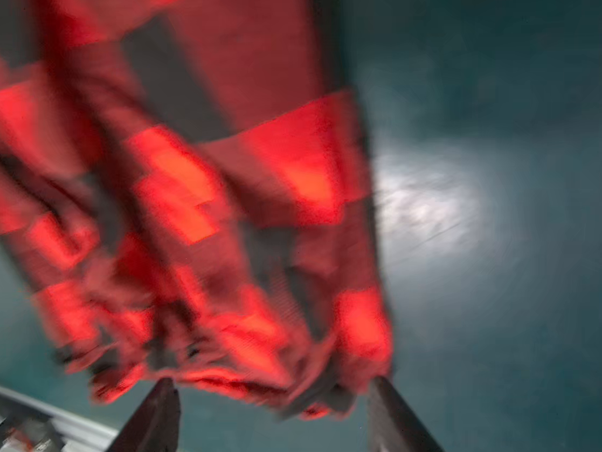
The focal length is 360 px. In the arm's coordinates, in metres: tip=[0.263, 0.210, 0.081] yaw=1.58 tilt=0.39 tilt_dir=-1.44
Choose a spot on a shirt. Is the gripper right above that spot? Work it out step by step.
Shirt: pixel (184, 130)
Going straight down, the gripper lands at: (317, 245)
Error right in the image ≈ -0.055 m
Error up in the image ≈ 0.040 m
Image right, in the arm's axes = (cos(yaw), sin(yaw)) = (cos(1.58), sin(1.58)) = (-0.009, 1.000)
Image up, in the arm's axes = (-sin(yaw), cos(yaw)) = (-1.000, -0.009)
Move = error right · image right + error up · image up = -0.055 · (-0.009, 1.000) + 0.040 · (-1.000, -0.009) = (-0.040, -0.055) m
Goal = tip + move = (0.263, 0.210) + (-0.040, -0.055) = (0.223, 0.155) m
Length of the move = √((-0.040)² + (-0.055)²) = 0.068 m
Lined up (within 0.02 m)? 0.068 ≥ 0.02, so no
